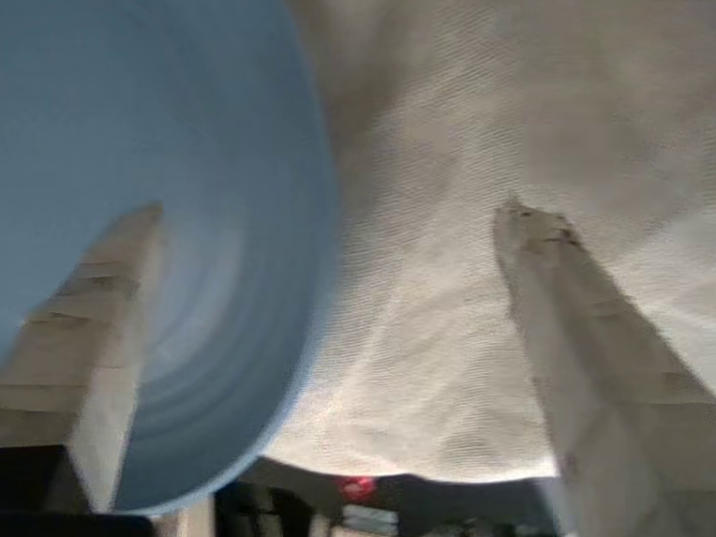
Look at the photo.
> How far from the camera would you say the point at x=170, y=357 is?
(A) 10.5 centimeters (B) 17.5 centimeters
(B) 17.5 centimeters
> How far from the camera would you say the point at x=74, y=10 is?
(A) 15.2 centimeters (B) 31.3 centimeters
(A) 15.2 centimeters
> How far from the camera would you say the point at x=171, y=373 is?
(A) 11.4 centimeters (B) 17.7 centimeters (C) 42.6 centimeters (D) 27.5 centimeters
(B) 17.7 centimeters
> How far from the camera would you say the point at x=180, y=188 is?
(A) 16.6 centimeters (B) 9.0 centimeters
(A) 16.6 centimeters
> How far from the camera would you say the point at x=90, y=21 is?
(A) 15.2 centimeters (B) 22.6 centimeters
(A) 15.2 centimeters
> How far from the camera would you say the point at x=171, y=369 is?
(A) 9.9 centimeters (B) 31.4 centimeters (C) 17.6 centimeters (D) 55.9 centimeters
(C) 17.6 centimeters
